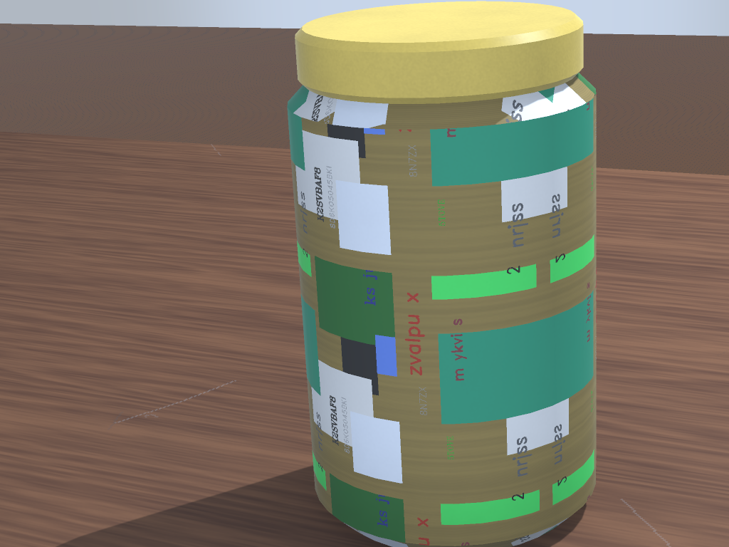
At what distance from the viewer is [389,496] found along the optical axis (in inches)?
14.22

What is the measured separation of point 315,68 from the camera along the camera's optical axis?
0.341 meters

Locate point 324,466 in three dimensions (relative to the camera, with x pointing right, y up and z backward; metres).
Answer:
(-0.011, -0.054, -0.379)

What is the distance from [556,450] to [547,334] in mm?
34

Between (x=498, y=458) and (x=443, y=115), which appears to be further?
(x=498, y=458)

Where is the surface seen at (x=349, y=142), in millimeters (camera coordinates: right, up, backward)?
(-4, 32, -334)

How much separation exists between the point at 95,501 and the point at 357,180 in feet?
0.465

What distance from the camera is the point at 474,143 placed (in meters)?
0.326

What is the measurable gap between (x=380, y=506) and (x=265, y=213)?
0.354m

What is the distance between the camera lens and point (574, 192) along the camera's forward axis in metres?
0.345

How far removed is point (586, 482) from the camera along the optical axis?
37.8 cm

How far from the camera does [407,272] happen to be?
338mm

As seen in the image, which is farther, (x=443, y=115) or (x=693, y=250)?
(x=693, y=250)

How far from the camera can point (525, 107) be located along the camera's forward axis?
331 millimetres

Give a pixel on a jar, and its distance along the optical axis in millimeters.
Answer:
(448,268), 336 millimeters

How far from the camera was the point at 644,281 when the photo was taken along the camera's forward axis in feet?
1.868

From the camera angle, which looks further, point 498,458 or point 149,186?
point 149,186

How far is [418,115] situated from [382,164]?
15 mm
